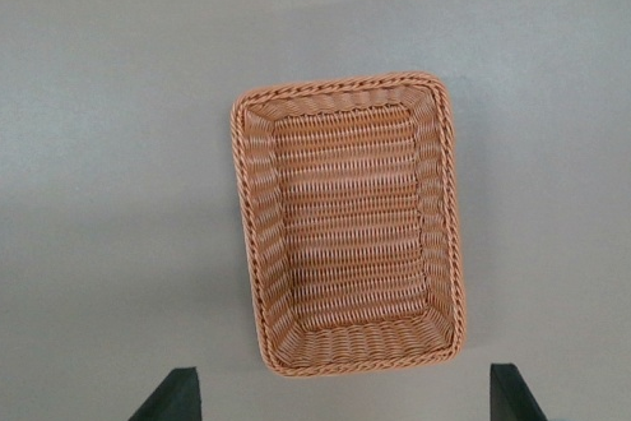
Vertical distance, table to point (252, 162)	47 millimeters
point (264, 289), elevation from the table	53 millimeters
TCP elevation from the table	461 millimeters
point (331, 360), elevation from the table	41 millimeters
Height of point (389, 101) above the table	16 millimeters
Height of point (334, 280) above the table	0 millimeters
